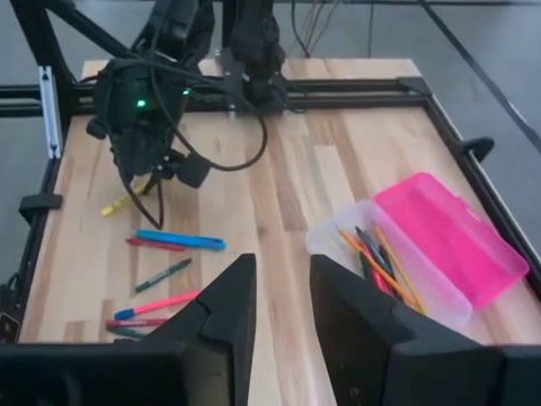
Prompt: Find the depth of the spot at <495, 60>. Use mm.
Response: around 2770 mm

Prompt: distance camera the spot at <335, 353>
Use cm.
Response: around 8.6 cm

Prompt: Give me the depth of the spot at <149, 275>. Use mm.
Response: around 506 mm

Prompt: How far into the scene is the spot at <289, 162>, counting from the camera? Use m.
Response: around 0.667 m

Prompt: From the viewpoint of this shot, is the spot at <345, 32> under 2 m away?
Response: no

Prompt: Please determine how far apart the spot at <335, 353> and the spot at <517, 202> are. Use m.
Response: around 2.222 m

